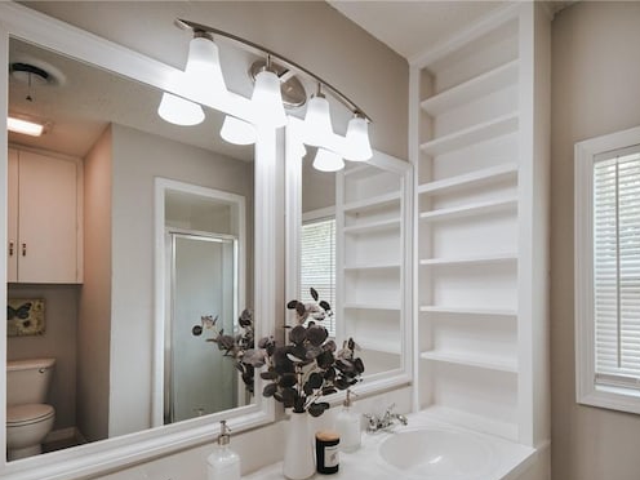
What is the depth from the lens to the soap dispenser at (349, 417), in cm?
146.5
